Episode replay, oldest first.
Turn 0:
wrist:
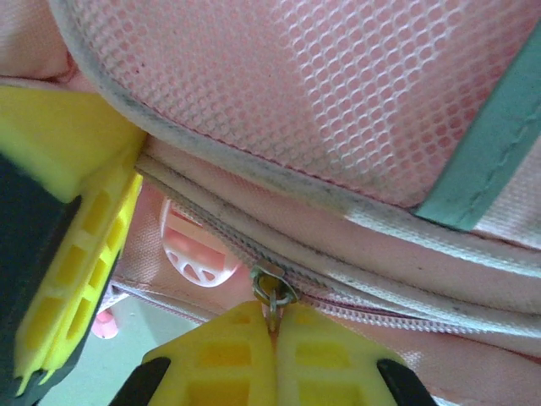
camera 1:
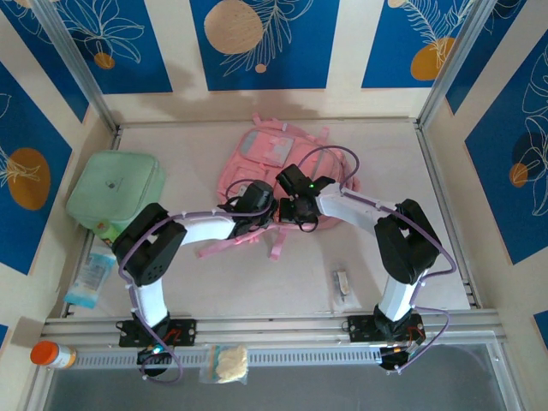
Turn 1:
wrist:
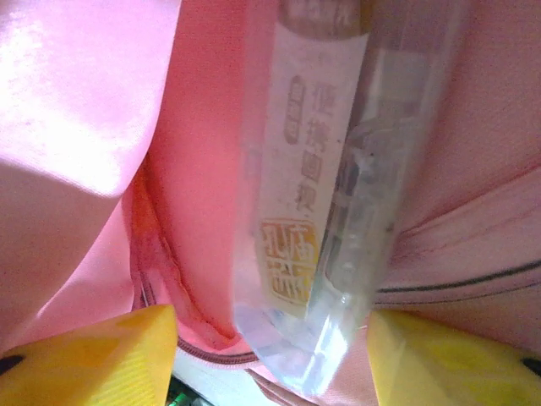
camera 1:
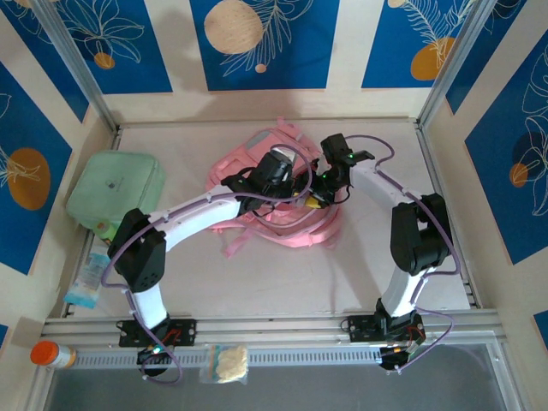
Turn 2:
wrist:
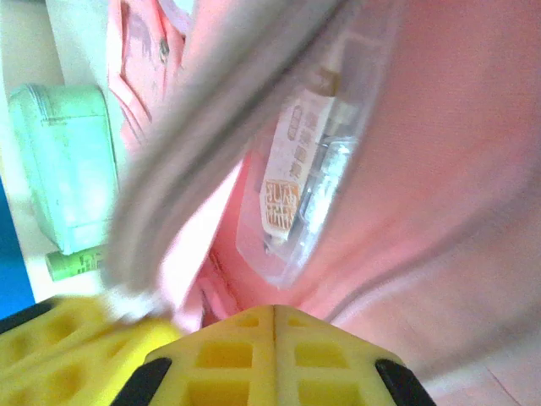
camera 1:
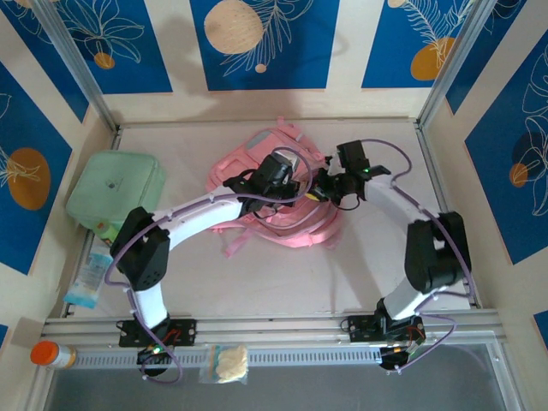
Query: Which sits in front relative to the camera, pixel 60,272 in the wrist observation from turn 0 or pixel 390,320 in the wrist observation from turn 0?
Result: Pixel 60,272 in the wrist observation from turn 0
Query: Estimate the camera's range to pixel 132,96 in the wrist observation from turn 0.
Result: Approximately 77 millimetres
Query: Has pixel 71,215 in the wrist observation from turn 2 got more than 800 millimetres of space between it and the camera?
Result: No
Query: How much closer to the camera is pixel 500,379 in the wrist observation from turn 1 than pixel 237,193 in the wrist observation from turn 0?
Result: 27 millimetres
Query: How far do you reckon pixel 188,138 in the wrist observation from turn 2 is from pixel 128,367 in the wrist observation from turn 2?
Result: Approximately 65 millimetres
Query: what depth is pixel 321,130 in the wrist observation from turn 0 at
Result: Approximately 72 millimetres
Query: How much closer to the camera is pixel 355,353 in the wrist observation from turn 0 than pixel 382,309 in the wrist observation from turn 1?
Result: 22 millimetres
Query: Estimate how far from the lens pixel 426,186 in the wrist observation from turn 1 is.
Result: Approximately 74 millimetres
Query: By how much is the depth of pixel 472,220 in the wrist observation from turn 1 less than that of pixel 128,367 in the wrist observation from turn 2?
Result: 22 millimetres
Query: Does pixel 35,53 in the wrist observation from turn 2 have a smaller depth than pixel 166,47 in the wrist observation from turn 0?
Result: No
